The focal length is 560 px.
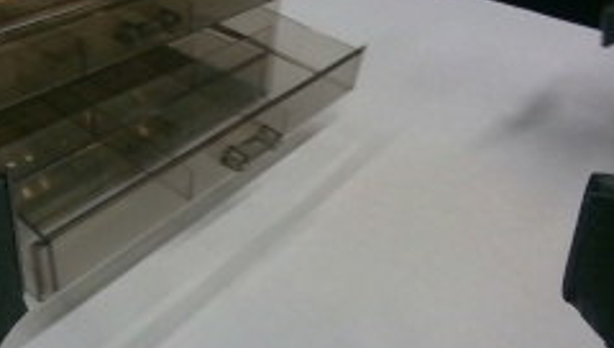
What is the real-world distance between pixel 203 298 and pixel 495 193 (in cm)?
19.0

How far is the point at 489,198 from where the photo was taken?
341 millimetres

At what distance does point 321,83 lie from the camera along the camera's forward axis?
0.993ft

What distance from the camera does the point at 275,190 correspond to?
316 millimetres

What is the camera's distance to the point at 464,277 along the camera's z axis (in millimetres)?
286

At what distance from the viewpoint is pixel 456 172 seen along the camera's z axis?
1.169 feet

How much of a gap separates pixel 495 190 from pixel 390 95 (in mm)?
113

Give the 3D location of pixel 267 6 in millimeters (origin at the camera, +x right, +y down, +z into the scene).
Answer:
(-26, -106, 349)

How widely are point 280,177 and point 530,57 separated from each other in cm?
29.8

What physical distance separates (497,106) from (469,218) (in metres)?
0.14

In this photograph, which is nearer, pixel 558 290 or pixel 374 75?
pixel 558 290

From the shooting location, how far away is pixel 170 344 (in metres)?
0.23

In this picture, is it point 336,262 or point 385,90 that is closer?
point 336,262

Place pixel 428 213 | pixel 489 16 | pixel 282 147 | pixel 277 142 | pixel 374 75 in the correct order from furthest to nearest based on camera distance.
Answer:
pixel 489 16 > pixel 374 75 > pixel 282 147 > pixel 428 213 > pixel 277 142

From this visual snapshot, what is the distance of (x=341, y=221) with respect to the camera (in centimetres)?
30.4

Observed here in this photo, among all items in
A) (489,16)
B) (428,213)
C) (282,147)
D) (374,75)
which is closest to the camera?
(428,213)

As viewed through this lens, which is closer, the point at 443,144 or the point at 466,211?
the point at 466,211

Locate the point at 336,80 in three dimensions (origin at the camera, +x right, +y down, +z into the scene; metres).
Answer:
(0.016, -0.053, 0.320)

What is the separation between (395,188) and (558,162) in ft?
0.40

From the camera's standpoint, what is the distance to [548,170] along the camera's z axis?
373mm

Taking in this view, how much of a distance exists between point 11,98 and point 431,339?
0.681 feet

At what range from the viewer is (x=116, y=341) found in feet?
0.73

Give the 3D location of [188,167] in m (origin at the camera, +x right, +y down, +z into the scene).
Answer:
(-0.050, -0.003, 0.231)
